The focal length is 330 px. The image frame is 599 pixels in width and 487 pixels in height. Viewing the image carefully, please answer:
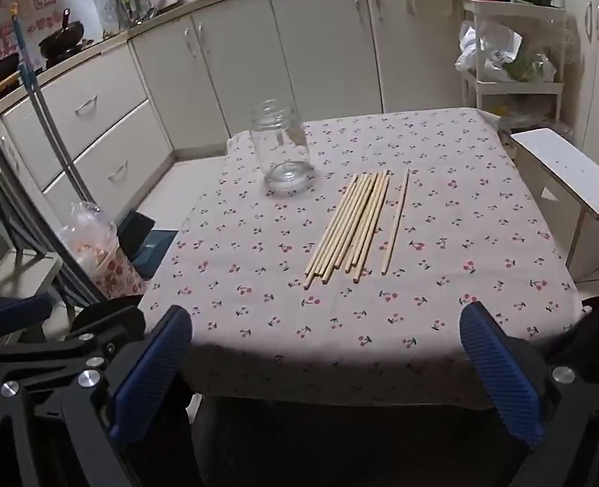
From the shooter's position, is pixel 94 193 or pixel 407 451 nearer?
pixel 407 451

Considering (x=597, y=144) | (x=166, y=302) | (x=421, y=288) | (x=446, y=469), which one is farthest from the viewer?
(x=597, y=144)

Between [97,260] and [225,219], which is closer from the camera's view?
[225,219]

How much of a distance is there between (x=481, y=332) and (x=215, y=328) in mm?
286

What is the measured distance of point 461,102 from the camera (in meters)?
1.137

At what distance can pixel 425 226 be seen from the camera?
37.3 centimetres

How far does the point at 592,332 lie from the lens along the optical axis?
20.5 centimetres

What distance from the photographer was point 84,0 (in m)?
1.295

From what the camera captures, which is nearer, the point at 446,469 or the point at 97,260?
the point at 446,469

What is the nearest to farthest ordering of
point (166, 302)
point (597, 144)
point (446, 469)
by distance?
point (166, 302) → point (446, 469) → point (597, 144)

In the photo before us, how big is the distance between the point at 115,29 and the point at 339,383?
7.360 ft

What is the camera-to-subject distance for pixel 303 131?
483 mm

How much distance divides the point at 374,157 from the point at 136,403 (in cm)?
49.7

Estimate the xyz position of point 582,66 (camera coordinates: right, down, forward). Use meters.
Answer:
(0.933, -0.572, 0.663)

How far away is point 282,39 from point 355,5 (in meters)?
0.328

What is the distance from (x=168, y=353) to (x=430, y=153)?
1.606 ft

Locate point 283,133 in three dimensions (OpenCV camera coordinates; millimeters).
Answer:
(-25, -160, 461)

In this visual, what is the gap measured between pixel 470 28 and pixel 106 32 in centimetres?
206.8

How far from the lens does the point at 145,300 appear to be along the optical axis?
1.263 ft

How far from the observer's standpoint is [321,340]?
0.977ft

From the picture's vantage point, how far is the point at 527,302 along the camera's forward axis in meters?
0.257

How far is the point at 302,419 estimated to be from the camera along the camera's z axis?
2.028 feet

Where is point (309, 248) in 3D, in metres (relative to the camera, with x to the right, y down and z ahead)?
(0.012, 0.006, 0.396)
